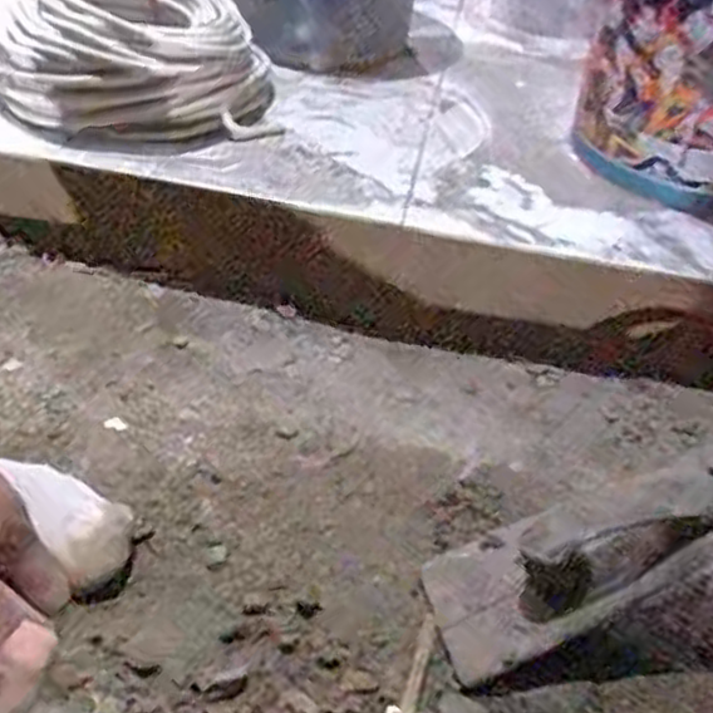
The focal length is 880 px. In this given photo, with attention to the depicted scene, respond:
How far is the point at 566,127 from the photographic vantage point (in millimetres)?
1098

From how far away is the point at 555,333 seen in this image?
92.0 cm

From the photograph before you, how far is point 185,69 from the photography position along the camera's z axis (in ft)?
3.00

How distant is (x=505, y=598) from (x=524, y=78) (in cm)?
81.7

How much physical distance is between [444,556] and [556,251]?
0.34 meters

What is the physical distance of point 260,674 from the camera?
0.65m

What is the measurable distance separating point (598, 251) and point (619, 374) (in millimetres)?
133

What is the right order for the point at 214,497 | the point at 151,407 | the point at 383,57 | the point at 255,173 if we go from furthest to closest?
the point at 383,57
the point at 255,173
the point at 151,407
the point at 214,497

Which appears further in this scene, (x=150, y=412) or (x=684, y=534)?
(x=150, y=412)

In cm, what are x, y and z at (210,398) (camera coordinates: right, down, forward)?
(-14.3, 4.0, 86.0)

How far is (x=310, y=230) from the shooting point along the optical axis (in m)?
0.92

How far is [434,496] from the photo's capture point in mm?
780

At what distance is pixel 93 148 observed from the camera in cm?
94.7

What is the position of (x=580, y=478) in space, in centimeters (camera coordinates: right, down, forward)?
(20.2, 10.9, 80.2)

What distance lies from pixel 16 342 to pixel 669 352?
0.67 meters

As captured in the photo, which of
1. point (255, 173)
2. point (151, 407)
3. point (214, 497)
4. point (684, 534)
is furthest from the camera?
point (255, 173)

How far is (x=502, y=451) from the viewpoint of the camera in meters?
0.84

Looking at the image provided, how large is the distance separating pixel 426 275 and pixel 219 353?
0.759 ft

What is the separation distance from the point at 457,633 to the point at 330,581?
108mm

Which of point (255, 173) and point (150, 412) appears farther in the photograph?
point (255, 173)

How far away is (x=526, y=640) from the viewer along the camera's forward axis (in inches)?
25.92

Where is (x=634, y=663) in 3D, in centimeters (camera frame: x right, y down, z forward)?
(20.4, 22.4, 66.2)
